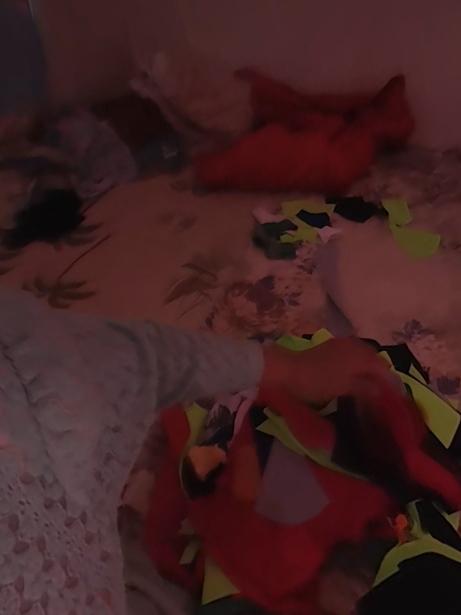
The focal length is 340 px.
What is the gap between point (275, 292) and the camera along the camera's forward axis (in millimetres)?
817

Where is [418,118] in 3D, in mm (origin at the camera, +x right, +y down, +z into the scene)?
(812, -817, 1484)

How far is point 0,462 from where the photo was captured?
6.33 inches

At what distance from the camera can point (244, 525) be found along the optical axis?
46.0 cm

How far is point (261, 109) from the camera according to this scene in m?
1.32

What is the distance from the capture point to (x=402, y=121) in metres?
1.21

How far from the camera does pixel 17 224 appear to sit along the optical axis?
955 mm

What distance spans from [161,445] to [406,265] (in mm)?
725

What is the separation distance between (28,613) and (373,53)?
1.81 metres

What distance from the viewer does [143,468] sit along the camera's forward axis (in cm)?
55.0

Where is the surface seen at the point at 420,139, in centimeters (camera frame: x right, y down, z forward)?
(83.8, -74.3, 151.9)

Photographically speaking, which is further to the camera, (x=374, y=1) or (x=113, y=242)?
(x=374, y=1)

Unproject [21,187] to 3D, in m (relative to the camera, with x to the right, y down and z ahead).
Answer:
(-0.548, -0.314, 0.903)

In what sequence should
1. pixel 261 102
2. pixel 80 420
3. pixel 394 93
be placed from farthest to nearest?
pixel 261 102
pixel 394 93
pixel 80 420

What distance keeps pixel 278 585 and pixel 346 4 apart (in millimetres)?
1607

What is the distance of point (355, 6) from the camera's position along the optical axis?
3.936 ft

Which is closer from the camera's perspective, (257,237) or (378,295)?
(378,295)

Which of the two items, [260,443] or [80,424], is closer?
[80,424]

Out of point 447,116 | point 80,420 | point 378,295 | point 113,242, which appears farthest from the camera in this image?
point 447,116

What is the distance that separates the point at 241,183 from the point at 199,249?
10.36 inches

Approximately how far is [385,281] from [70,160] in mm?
896

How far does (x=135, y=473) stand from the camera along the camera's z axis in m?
0.54

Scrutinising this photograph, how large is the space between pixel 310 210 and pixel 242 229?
0.758ft
